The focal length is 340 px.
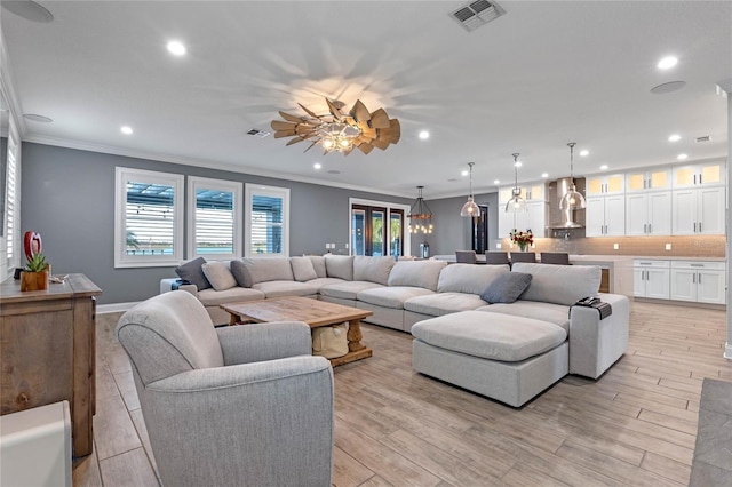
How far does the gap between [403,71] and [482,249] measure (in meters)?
7.51

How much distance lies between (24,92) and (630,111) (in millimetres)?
6524

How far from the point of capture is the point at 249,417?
1236 mm

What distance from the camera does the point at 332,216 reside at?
8609 mm

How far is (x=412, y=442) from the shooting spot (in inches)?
77.2

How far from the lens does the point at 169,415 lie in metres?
1.17

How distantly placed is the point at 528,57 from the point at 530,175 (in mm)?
5197

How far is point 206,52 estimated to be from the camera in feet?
8.96

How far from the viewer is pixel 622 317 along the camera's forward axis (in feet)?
10.9

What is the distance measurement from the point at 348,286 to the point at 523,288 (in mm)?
2646

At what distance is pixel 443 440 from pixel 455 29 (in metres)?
2.72

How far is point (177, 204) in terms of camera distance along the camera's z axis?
613cm

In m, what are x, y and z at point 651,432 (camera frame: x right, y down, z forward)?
(1.73, 1.15, 2.07)

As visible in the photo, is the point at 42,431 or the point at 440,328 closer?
the point at 42,431

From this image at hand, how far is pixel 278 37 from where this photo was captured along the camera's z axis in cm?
254

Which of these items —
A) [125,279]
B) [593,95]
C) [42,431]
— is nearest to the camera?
[42,431]

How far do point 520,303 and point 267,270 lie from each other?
396cm

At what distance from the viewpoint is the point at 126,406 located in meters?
2.43

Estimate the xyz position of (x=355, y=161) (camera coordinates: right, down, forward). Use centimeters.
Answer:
(-21, -155, 647)

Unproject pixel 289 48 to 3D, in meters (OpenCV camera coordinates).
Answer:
(-0.60, -1.53, 2.68)

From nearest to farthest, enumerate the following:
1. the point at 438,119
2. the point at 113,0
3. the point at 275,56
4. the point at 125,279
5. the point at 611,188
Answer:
the point at 113,0, the point at 275,56, the point at 438,119, the point at 125,279, the point at 611,188

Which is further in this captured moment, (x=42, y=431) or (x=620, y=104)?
(x=620, y=104)

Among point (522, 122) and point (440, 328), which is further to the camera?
point (522, 122)
